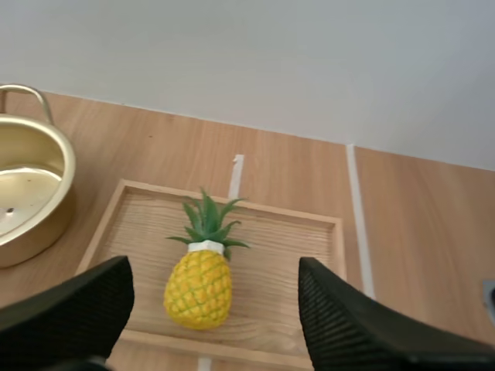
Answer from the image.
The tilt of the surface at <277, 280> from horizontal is 0 degrees.
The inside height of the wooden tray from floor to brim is 0.6 inches.
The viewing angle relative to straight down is 37 degrees.
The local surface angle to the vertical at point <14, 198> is 85 degrees.
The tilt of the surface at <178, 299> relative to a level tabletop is 36 degrees.
